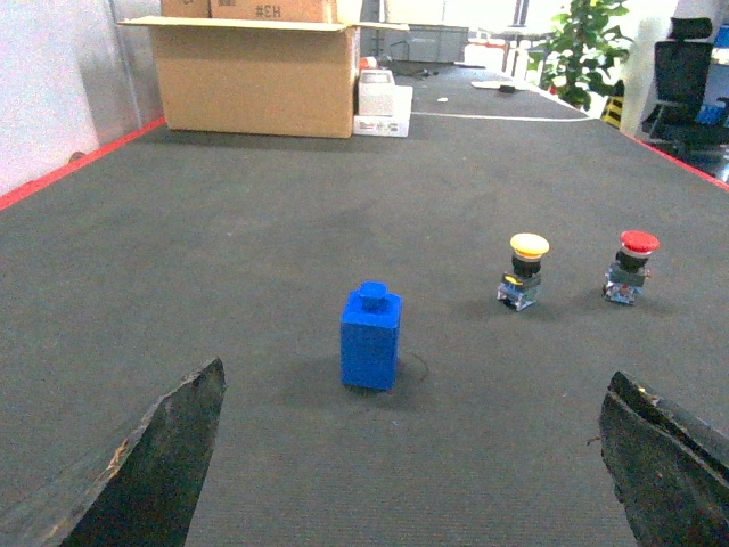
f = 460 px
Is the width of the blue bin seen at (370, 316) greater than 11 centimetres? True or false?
False.
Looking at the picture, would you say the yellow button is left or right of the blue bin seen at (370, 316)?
right
